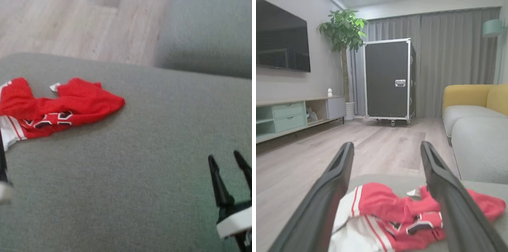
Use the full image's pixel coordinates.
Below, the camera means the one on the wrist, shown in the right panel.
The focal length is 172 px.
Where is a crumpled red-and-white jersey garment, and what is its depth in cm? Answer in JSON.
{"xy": [386, 206], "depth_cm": 28.2}
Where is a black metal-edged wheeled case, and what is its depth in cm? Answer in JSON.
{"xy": [387, 79], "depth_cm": 257.7}
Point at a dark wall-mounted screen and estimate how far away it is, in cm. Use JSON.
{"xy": [260, 35], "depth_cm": 173.9}
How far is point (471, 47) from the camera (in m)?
3.147
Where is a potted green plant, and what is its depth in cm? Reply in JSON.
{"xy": [344, 28], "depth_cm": 283.6}
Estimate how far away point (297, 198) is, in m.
0.986
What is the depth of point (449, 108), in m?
2.422
